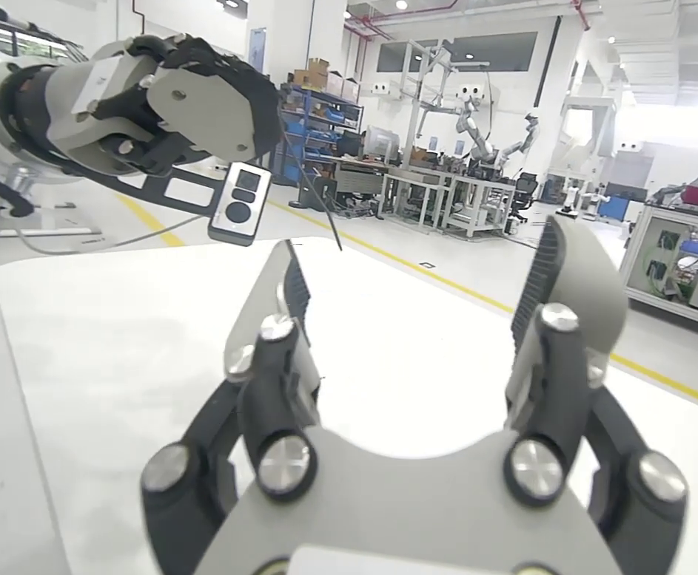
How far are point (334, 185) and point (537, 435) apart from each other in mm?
4329

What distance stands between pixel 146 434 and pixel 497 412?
34.4 centimetres

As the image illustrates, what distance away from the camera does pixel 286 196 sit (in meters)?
4.500

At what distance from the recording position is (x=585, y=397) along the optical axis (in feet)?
0.196

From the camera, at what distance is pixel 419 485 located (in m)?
0.059

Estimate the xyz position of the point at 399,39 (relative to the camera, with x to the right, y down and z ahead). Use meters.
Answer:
(0.999, -5.115, 5.975)

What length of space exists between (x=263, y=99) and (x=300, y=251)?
657mm

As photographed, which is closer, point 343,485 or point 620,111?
point 343,485

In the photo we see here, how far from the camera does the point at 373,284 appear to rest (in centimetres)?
69.4

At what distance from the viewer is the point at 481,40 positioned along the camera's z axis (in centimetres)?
557.4

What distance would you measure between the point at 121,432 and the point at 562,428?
364 mm

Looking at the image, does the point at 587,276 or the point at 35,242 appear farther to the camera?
the point at 35,242

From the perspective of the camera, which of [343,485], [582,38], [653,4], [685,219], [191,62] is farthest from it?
[582,38]

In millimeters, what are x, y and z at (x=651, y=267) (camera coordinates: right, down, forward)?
(2611, -147, 2410)

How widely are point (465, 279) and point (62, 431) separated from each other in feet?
8.828

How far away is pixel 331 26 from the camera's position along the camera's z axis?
13.334ft

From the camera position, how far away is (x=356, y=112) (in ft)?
15.057

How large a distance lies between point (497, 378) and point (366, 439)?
0.212 meters

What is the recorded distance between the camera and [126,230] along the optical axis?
2.657 metres

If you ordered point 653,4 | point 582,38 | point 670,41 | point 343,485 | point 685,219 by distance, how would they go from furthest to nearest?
point 582,38, point 670,41, point 653,4, point 685,219, point 343,485

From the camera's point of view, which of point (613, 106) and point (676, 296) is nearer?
point (676, 296)

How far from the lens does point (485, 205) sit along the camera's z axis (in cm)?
405.0

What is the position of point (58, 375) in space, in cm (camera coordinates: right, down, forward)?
(-26.5, 7.5, 39.0)
